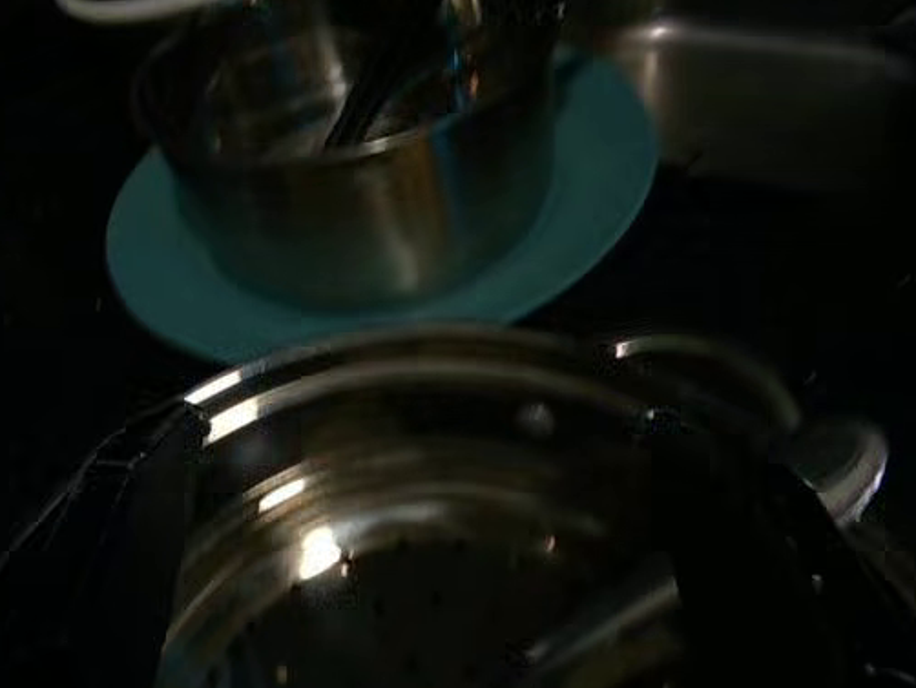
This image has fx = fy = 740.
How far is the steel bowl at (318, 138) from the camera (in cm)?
25.4
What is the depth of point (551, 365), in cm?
16.7
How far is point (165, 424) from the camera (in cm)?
9.8
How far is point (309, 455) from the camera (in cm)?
19.5
